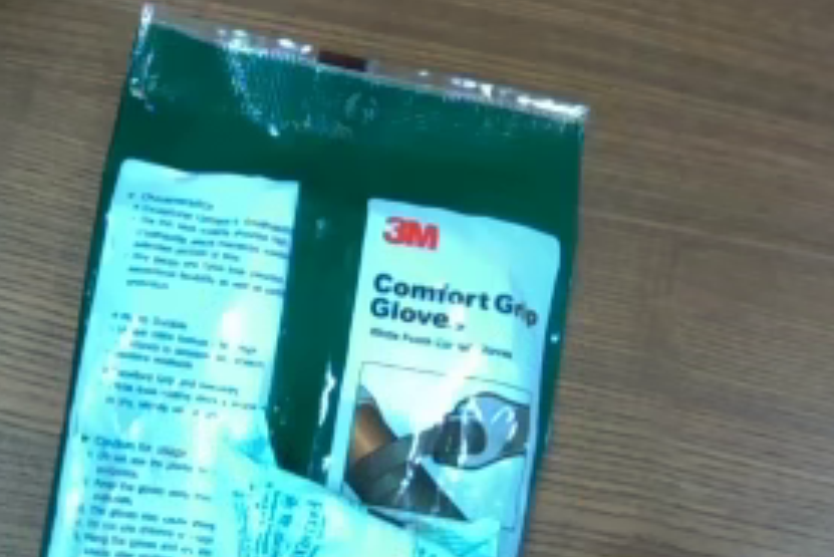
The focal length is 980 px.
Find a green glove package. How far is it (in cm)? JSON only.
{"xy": [326, 302], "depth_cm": 27.0}
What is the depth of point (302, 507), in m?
0.224
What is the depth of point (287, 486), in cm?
22.6
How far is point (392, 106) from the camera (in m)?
0.291
